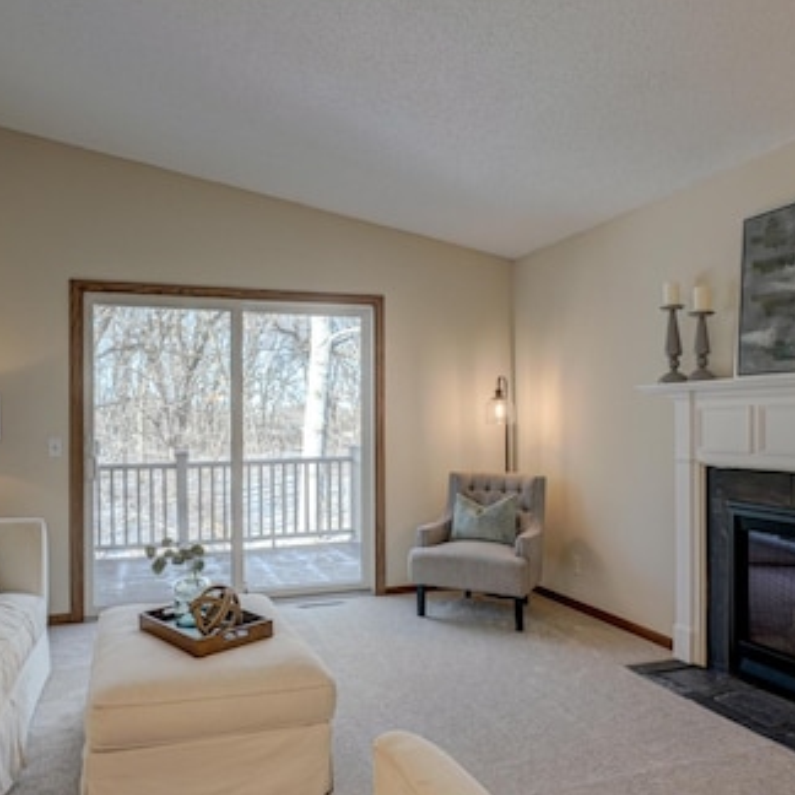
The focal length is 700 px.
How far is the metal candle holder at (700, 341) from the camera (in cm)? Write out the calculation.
Edge pixels: (702, 310), (701, 380)
True span ≈ 34.7 cm
Span in the image = √((702 - 701)² + (380 - 310)²) = 70 px
Depth = focal length × true span / span in the image = 700 × 34.7 / 70 = 347.0 cm
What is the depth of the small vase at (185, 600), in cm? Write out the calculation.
Edge pixels: (198, 573), (178, 627)
True span ≈ 21.6 cm
Span in the image = √((198 - 178)² + (627 - 573)²) = 58 px
Depth = focal length × true span / span in the image = 700 × 21.6 / 58 = 260.7 cm
